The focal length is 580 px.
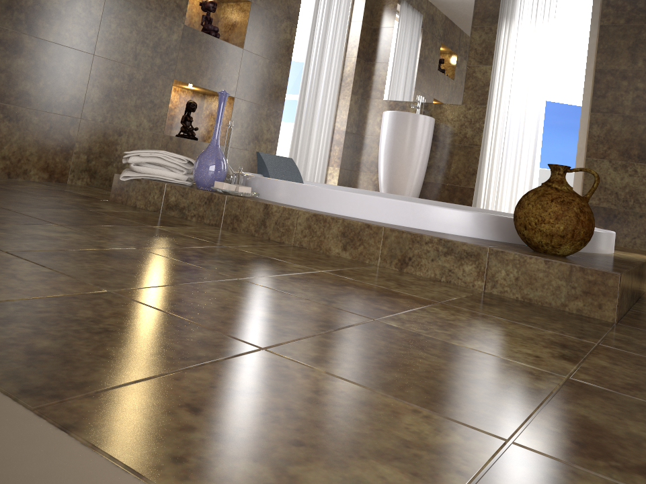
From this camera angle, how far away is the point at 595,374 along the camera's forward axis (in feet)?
3.30

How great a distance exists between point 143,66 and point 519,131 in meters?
3.02

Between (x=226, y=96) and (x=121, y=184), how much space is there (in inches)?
24.5

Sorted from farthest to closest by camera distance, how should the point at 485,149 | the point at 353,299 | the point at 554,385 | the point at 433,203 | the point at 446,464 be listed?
the point at 485,149 > the point at 433,203 > the point at 353,299 > the point at 554,385 > the point at 446,464

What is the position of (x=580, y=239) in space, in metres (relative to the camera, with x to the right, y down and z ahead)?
(0.74, -0.01, 1.70)

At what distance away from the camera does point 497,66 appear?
477cm

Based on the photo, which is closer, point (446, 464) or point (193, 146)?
point (446, 464)

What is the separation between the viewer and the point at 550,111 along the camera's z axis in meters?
18.9

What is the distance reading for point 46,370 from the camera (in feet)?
2.14

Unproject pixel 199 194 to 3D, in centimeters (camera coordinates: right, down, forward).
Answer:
(-48, -18, 228)

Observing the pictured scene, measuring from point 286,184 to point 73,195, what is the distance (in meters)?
0.99

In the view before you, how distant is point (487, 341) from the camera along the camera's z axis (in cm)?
111

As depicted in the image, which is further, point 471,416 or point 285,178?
point 285,178

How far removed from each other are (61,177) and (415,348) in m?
2.65

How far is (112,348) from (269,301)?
0.42 metres

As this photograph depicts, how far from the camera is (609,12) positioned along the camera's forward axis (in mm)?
4320

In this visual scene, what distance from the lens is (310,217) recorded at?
2.01 m

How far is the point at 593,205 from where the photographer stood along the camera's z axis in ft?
14.7

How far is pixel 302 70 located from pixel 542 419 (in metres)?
5.15

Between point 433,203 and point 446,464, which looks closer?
point 446,464

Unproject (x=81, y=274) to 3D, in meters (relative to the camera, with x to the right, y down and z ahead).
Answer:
(-0.44, 0.06, 1.11)

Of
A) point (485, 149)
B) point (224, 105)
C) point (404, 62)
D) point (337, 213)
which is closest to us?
point (337, 213)

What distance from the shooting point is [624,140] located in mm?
4328
